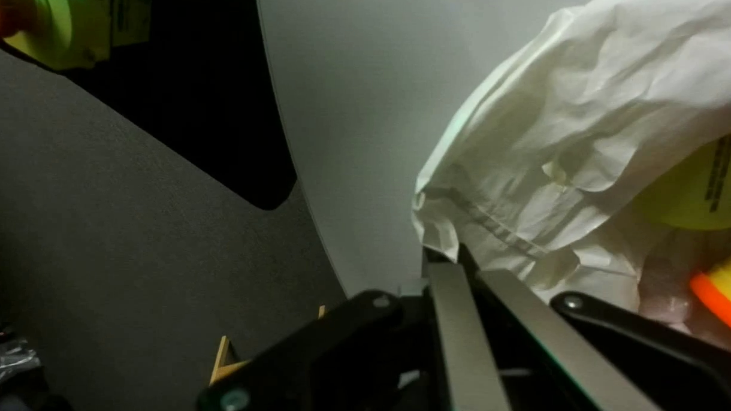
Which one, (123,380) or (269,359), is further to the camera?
(123,380)

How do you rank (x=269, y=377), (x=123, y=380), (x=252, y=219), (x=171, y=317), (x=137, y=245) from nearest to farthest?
(x=269, y=377) → (x=252, y=219) → (x=137, y=245) → (x=171, y=317) → (x=123, y=380)

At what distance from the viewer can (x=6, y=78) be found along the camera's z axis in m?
2.10

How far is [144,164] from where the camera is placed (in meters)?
2.00

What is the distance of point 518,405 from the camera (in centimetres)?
7.4

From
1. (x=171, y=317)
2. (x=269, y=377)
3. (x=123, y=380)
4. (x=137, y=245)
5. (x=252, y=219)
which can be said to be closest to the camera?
(x=269, y=377)

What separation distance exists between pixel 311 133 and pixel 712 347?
196 millimetres

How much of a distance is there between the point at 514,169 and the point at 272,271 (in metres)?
1.96

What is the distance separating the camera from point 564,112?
13.0 cm

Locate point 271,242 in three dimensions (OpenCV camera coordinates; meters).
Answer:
(-0.413, 0.165, 1.933)

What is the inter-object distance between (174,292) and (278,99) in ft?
7.83

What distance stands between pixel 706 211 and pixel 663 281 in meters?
0.05

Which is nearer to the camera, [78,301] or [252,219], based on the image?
[252,219]

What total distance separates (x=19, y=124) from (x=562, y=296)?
2781 millimetres

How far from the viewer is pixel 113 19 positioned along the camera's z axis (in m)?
0.32

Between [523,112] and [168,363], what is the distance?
9.966 feet

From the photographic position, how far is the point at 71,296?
275.7cm

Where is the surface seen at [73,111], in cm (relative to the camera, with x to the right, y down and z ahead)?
(-133.3, -43.1, 201.9)

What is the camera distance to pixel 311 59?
0.23 meters

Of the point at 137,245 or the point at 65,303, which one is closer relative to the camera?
the point at 137,245

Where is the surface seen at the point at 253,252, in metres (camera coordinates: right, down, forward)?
(-0.513, 0.215, 2.005)

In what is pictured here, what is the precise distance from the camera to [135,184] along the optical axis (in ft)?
6.85

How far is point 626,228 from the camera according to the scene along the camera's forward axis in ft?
0.55
